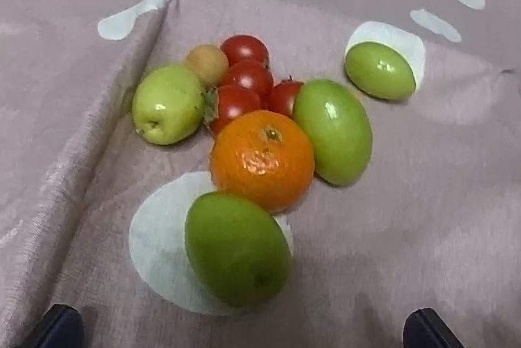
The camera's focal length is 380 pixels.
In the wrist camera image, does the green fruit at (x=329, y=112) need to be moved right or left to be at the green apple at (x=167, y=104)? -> left
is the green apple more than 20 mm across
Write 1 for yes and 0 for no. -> 1
